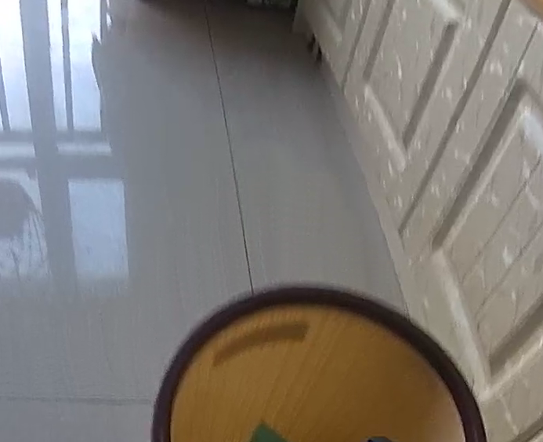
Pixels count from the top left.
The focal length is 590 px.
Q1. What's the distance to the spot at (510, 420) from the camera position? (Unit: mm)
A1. 526 mm

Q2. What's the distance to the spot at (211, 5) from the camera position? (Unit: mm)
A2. 1375 mm

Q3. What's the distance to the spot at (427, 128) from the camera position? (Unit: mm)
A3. 746 mm

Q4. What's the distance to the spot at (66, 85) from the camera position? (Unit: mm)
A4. 1049 mm

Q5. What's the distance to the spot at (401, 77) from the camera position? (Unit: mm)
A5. 814 mm

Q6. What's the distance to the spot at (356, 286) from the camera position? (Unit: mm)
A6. 835 mm

